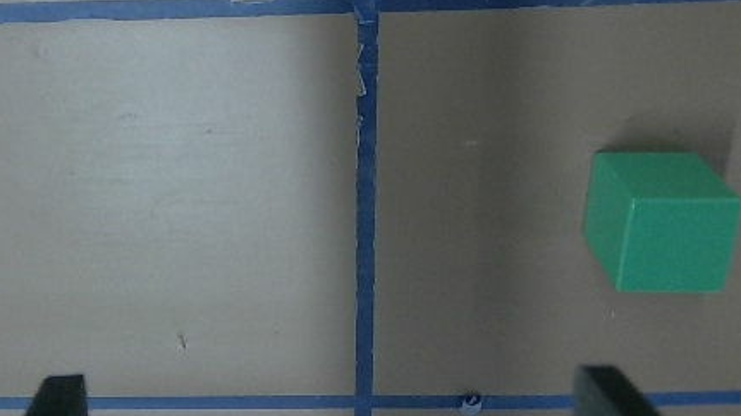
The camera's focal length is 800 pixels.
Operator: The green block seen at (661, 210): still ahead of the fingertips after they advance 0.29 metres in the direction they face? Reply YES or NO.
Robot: NO
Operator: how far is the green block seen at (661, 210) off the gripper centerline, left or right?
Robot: 16.2 centimetres right
